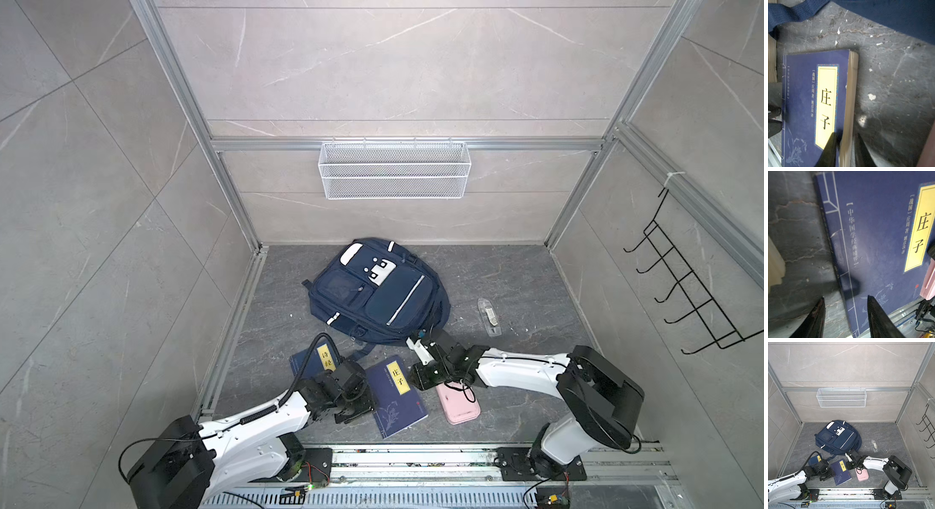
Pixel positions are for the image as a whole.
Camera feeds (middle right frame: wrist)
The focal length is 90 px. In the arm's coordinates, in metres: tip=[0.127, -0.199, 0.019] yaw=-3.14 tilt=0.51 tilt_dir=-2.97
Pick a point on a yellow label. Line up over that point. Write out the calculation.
Yellow label: pixel (925, 228)
Going straight down, the gripper lands at: (843, 300)
Error right in the image ≈ 0.095 m
Error up in the image ≈ 0.066 m
Image right, in the arm's axes = (cos(yaw), sin(yaw)) = (cos(-3.14), sin(-3.14)) = (-1.000, -0.002)
Image up, in the arm's axes = (-sin(yaw), cos(yaw)) = (0.002, -1.000)
Move = error right * image right + error up * image up = 0.095 * (-1.000, -0.002) + 0.066 * (0.002, -1.000) = (-0.095, -0.066) m
Target = tip + move = (0.127, -0.199) + (-0.095, -0.066) = (0.032, -0.265) m
Length of the move = sqrt((-0.095)^2 + (-0.066)^2) = 0.116 m
Lined up before the move (within 0.02 m)? 0.116 >= 0.02, so no
